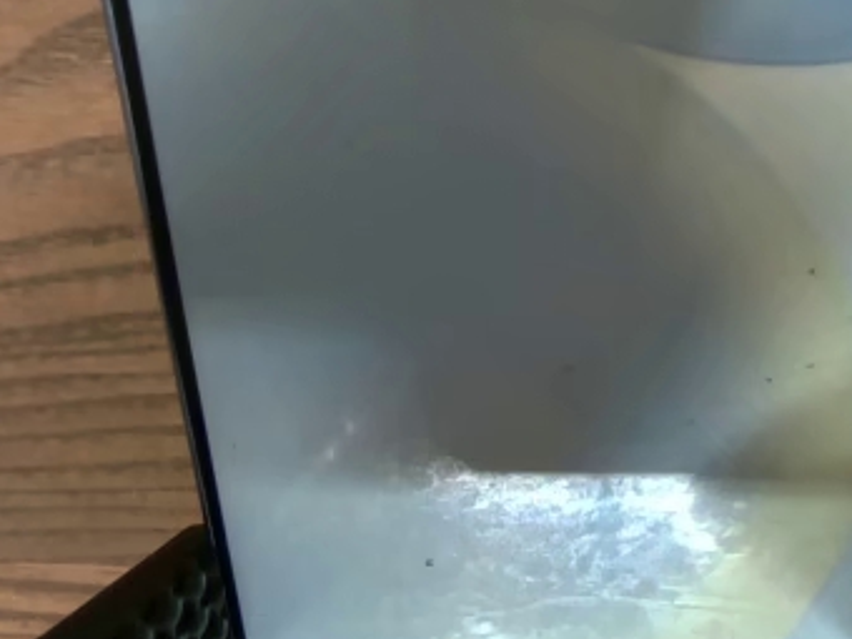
**I need the offset from my fingertips to the phone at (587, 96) along my own left/right, up/down and forward/back axes. In cm, please.**
0.5cm to the right / 5.8cm up / 0.7cm back

